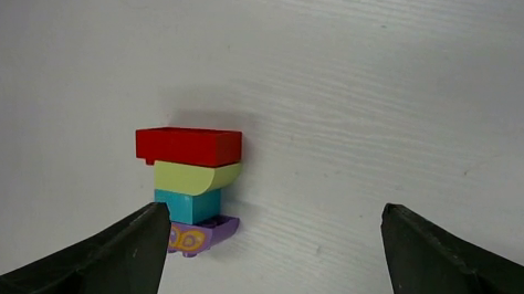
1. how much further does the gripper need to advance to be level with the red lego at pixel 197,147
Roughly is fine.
0.09m
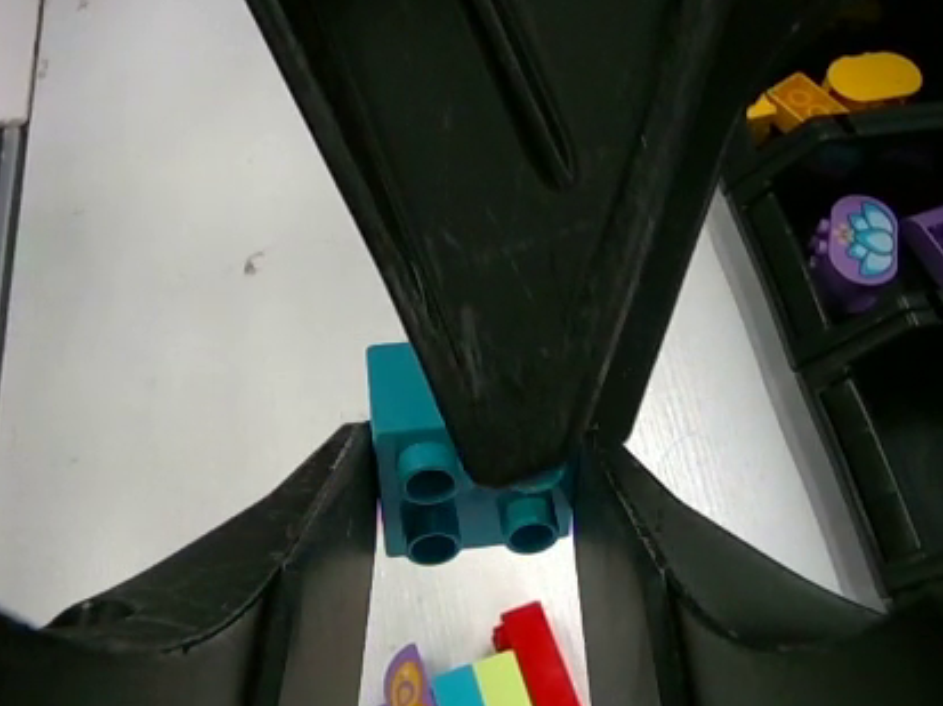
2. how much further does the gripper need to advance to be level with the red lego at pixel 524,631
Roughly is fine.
0.07m
